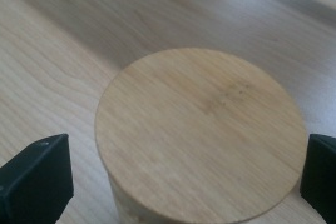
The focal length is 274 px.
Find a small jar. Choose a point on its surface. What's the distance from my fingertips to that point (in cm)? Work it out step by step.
Where the fingertips would meet: at (185, 144), depth ≈ 11.2 cm
Small jar: at (199, 134), depth ≈ 9.3 cm
Ahead = object depth - fingertip depth = 9.3 - 11.2 = -1.9 cm
Right of the fingertips ≈ 0.3 cm
Down from the fingertips ≈ -0.5 cm
Total distance = √(ahead² + right² + down²) = √((-1.9)² + 0.3² + (-0.5)²) = 2.0 cm
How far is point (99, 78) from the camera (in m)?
0.20
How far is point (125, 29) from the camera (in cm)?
23.8
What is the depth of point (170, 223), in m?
0.08
